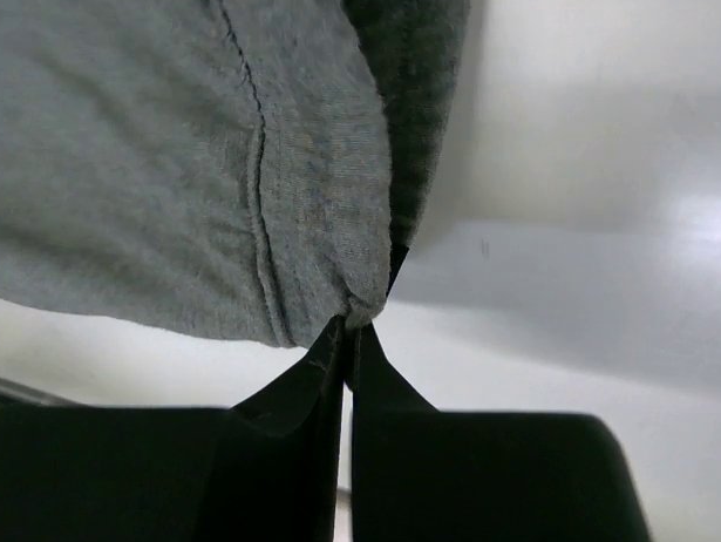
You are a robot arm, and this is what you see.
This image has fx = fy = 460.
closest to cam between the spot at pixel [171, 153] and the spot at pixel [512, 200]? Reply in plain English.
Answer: Of the spot at pixel [512, 200] and the spot at pixel [171, 153], the one nearer the lens is the spot at pixel [512, 200].
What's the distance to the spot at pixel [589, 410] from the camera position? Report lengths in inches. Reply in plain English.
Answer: Looking through the camera, the spot at pixel [589, 410] is about 8 in away.
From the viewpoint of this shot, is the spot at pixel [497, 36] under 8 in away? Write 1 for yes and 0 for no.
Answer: 1
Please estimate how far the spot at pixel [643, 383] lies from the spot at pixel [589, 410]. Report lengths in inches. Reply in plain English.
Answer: Measured in 3D, the distance from the spot at pixel [643, 383] to the spot at pixel [589, 410] is 1 in.
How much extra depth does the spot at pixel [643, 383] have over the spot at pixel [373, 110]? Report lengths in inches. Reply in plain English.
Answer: In this image, the spot at pixel [643, 383] is behind the spot at pixel [373, 110] by roughly 1 in.
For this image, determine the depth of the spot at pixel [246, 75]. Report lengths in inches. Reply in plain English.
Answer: Measured from the camera, the spot at pixel [246, 75] is 6 in away.
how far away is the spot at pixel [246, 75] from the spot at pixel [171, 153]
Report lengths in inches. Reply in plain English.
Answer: The vector from the spot at pixel [171, 153] to the spot at pixel [246, 75] has a length of 2 in.
